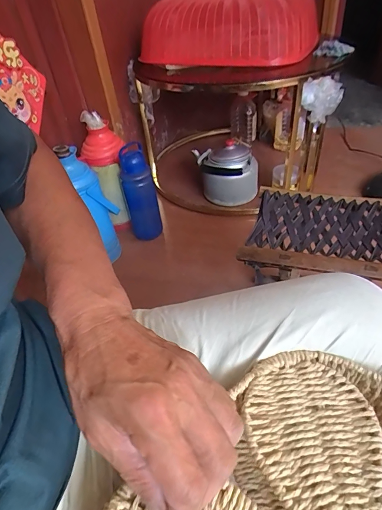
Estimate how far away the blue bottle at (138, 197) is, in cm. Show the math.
Endpoints: (127, 143), (151, 240)
Actual size ≈ 33.4 cm
Apparent size = √((151 - 127)² + (240 - 143)²) = 100 px
Focal length ≈ 340 px
Depth = focal length · actual size / apparent size = 340 · 33.4 / 100 = 113.6 cm
